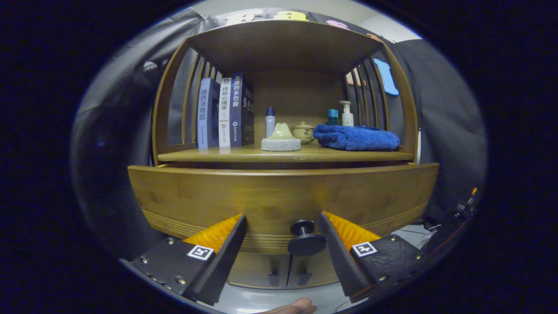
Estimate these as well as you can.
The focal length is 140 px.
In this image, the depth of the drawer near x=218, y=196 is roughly 6.1 inches.
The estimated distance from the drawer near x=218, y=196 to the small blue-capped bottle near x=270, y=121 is 13.6 inches.
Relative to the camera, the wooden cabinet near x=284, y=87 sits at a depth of 20.1 inches.
